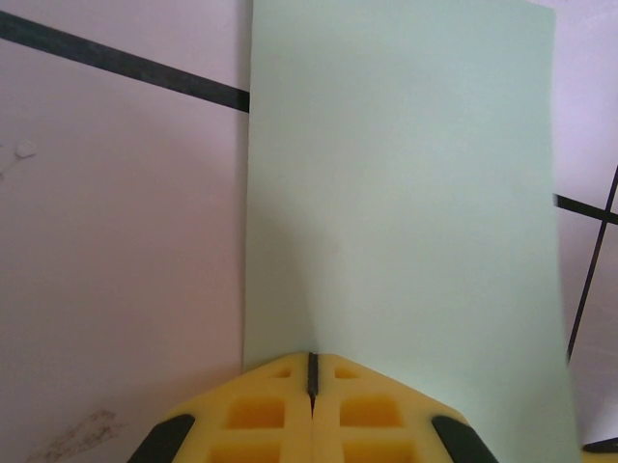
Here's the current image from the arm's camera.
Distance from camera to the paper at (406, 193): does it exceed 4 centimeters?
1. Yes
2. No
1. Yes
is the spot at (565, 315) further away than 20 centimeters from cam
1. No
2. Yes
1. No
How far from the camera would you say the spot at (547, 31) is?
1. 24 centimeters
2. 11 centimeters
3. 5 centimeters
4. 50 centimeters
2. 11 centimeters
Looking at this photo, what's the depth of the spot at (407, 277)?
1. 10 centimeters
2. 16 centimeters
1. 10 centimeters
